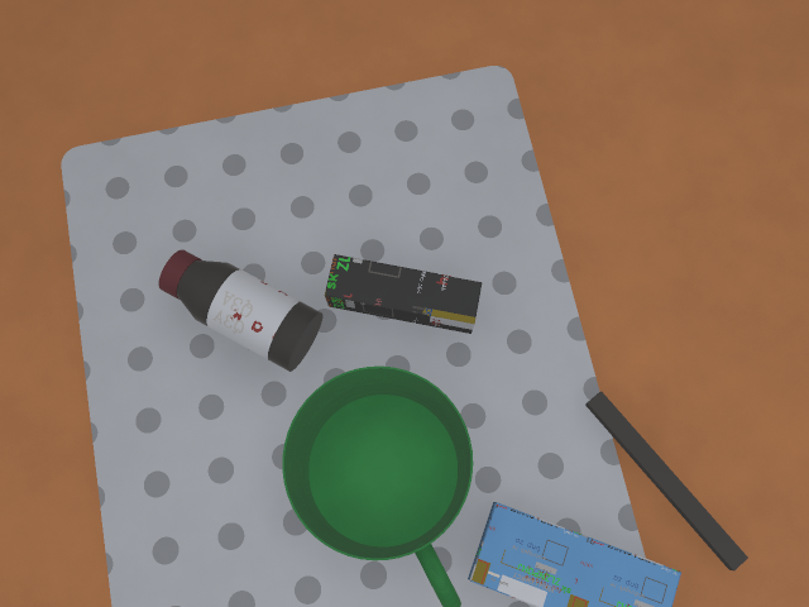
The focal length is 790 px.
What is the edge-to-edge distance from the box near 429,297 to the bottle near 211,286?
0.9 cm

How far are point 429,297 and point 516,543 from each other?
15.9 cm

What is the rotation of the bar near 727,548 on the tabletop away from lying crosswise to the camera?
51°

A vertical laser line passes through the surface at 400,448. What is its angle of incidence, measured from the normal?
0°

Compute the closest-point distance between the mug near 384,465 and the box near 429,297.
4.9 cm

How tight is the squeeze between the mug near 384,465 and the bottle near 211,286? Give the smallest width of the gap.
3.6 cm

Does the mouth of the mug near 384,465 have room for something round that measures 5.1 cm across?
yes

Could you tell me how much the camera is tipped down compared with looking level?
76°

